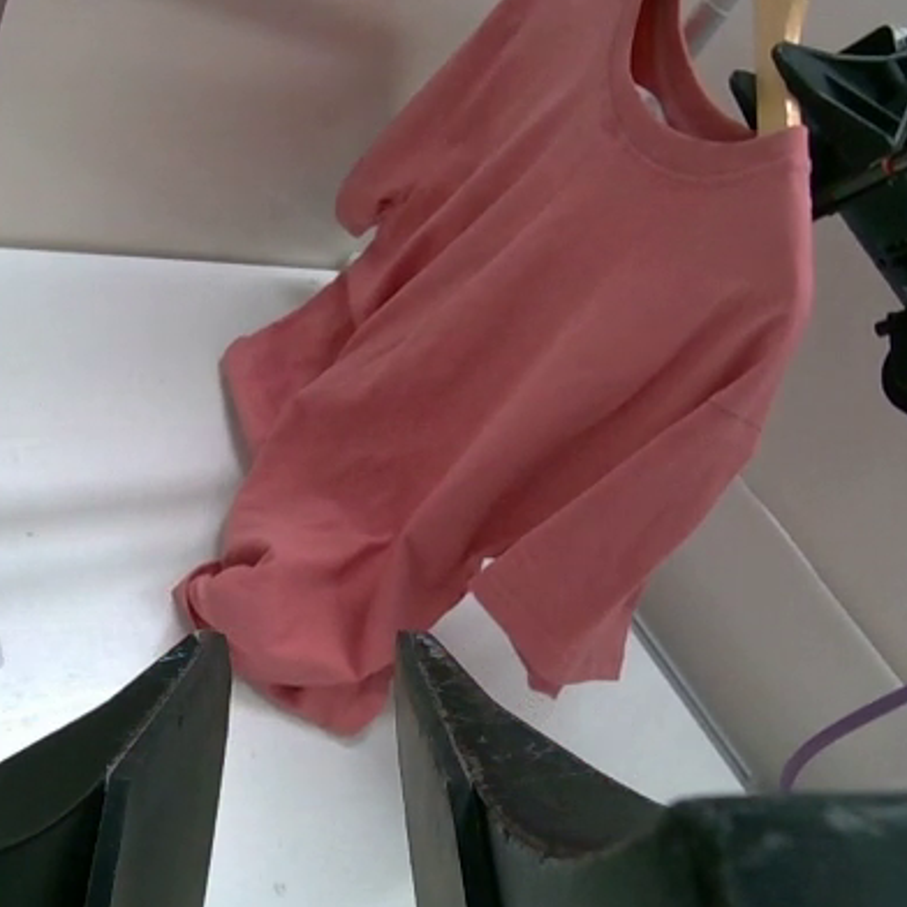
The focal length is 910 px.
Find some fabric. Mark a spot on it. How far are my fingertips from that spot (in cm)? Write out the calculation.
Where the fingertips would meet: at (306, 648), depth ≈ 14.9 cm
Fabric: at (524, 396), depth ≈ 54.8 cm
Ahead = object depth - fingertip depth = 54.8 - 14.9 = 39.9 cm
Right of the fingertips ≈ 11.6 cm
Down from the fingertips ≈ -10.9 cm
Total distance = √(ahead² + right² + down²) = √(39.9² + 11.6² + (-10.9)²) = 43.0 cm
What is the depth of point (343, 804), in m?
0.574
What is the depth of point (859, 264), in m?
0.728
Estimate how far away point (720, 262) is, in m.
0.467
